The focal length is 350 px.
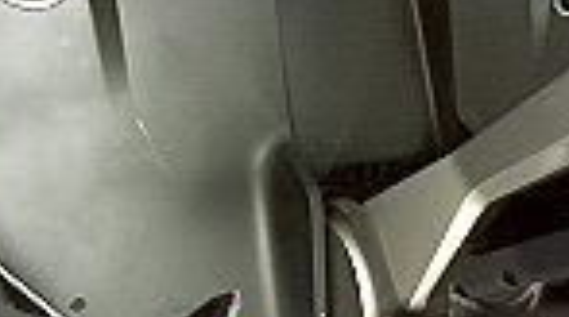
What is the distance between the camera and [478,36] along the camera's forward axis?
37.6cm

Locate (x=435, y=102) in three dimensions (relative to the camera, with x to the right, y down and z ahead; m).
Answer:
(0.166, -0.062, 0.383)

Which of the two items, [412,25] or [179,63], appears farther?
[412,25]

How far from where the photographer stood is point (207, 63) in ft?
0.90

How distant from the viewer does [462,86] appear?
1.209ft

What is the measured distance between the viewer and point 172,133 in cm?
26.6

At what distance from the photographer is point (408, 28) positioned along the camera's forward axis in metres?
0.38

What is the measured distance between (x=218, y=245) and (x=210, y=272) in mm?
23

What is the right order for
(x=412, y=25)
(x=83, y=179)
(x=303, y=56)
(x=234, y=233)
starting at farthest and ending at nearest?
1. (x=412, y=25)
2. (x=303, y=56)
3. (x=234, y=233)
4. (x=83, y=179)

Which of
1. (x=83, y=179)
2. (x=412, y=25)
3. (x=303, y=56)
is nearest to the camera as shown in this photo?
(x=83, y=179)

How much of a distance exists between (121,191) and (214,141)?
78 mm

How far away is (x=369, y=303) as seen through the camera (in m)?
0.23

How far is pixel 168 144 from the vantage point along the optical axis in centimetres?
26.5

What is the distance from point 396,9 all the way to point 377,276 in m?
0.29

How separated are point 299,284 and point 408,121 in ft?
0.69

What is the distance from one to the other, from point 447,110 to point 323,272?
22.9 cm

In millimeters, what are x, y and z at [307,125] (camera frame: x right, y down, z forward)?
(22, -31, 334)

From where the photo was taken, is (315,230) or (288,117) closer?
(315,230)

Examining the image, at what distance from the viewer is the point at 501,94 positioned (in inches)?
15.36

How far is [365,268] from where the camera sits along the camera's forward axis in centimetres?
23.3

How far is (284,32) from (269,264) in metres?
0.21

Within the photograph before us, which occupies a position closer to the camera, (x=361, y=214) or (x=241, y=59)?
(x=361, y=214)

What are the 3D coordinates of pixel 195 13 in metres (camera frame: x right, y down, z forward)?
(-0.068, -0.111, 0.270)
